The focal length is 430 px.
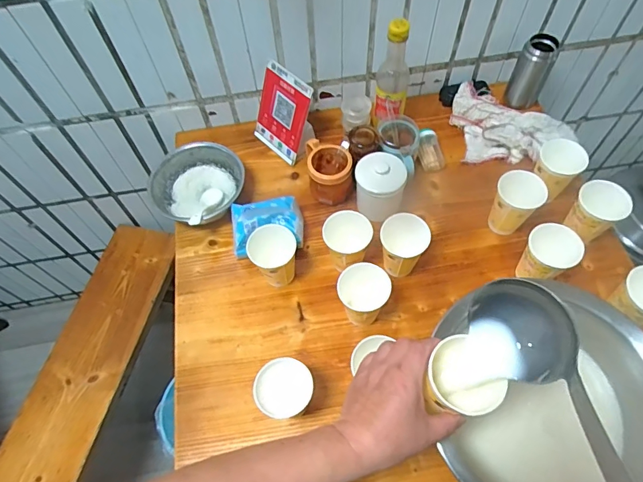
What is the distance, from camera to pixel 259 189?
889 millimetres

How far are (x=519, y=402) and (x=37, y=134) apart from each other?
3.385 feet

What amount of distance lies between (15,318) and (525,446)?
162.5cm

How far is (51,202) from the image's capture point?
1088 millimetres

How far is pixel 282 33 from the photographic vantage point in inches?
31.74

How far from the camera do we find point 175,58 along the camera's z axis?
2.678 ft

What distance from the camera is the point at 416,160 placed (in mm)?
856

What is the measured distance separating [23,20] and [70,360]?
2.337ft

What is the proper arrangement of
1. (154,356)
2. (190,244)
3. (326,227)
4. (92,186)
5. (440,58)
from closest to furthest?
(326,227)
(190,244)
(440,58)
(92,186)
(154,356)

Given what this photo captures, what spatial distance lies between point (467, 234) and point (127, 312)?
821 mm

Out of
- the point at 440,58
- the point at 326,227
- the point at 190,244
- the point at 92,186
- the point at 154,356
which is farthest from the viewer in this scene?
the point at 154,356

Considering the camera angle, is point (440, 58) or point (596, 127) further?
point (596, 127)

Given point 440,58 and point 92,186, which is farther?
point 92,186

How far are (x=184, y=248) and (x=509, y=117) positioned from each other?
68.9cm

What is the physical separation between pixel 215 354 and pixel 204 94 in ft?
1.729

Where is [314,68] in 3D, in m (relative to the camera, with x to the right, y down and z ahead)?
(-0.013, -0.351, 0.884)

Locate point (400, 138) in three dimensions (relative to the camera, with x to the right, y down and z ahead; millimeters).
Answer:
(156, -201, 851)

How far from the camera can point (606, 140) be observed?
4.083ft

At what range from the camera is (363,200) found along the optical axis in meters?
0.813

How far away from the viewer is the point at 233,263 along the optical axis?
0.800m

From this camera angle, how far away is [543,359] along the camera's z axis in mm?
375

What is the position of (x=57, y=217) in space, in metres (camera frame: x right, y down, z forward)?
(-0.704, -0.062, 1.154)

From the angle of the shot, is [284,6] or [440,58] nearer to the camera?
[284,6]
